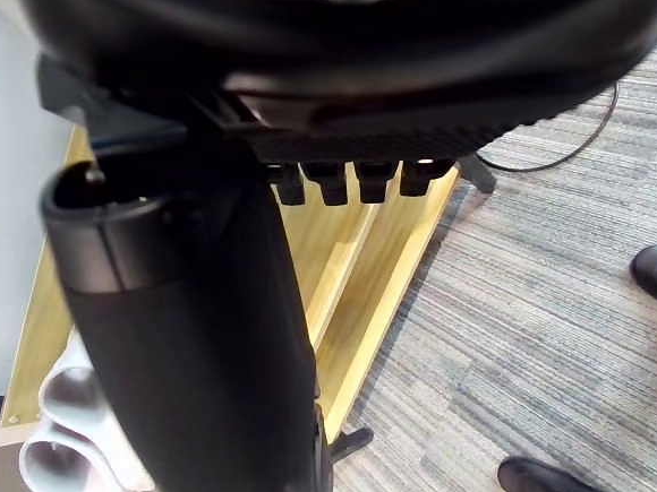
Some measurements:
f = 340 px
Going by depth from the camera, is the spot at [391, 336] the nearer one relative to the spot at [100, 429]? Yes or no? -> no
As seen in the photo, which lies farther from the camera: the spot at [317, 442] or the spot at [406, 274]? -> the spot at [406, 274]
Camera distance of the spot at [460, 304]? -> ~60.2 cm
Tell me the distance from the viewpoint to the spot at [5, 408]. -> ~40.6 cm
How far is the spot at [346, 415] from where the picture was taken? -> ~60.9 cm
How far apart are the spot at [406, 274] and the spot at [100, 429] in real space, point to point? -> ~44.6 cm
Work out how far the spot at [460, 304] is from the spot at [346, 415]. -> ~28.5 cm
